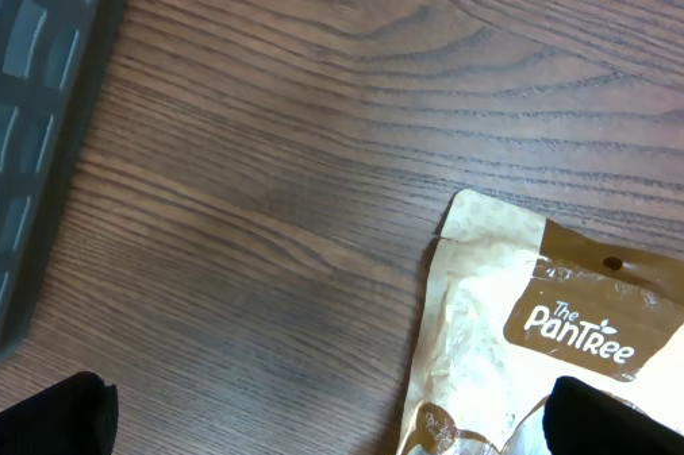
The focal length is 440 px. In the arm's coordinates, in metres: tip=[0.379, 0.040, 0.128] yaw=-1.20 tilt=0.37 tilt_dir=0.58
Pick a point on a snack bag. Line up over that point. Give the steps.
Snack bag: pixel (588, 324)
Going straight down, the gripper lands at: (338, 285)
Offset right in the image ≈ 0.117 m
Offset up in the image ≈ -0.012 m
Image right, in the arm's axes = (cos(yaw), sin(yaw)) = (cos(-1.20), sin(-1.20)) = (0.362, -0.932)
Image up, in the arm's axes = (-sin(yaw), cos(yaw)) = (0.932, 0.362)
Move = offset right × image right + offset up × image up = 0.117 × (0.362, -0.932) + (-0.012) × (0.932, 0.362) = (0.031, -0.113) m
Goal = tip + move = (0.379, 0.040) + (0.031, -0.113) = (0.410, -0.073) m
Length of the move = √(0.031² + (-0.113)²) = 0.117 m
Lined up before the move (within 0.02 m)? 0.117 ≥ 0.02, so no
